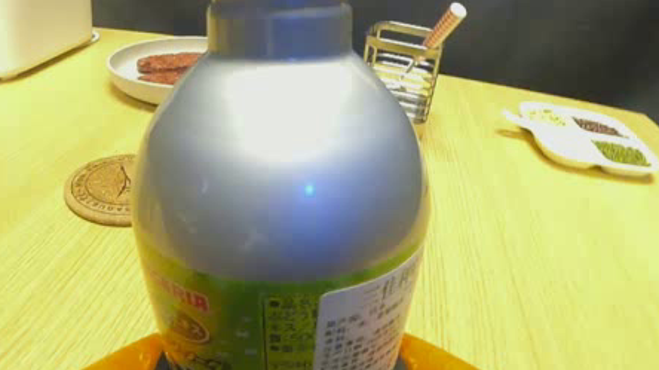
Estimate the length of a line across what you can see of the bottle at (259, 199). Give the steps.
True span ≈ 5.6 cm
Edges: (134, 199), (428, 199)
Span in the image = 428 - 134 = 294 px
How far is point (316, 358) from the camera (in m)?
0.09
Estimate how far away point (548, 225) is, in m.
0.31
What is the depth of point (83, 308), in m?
0.23
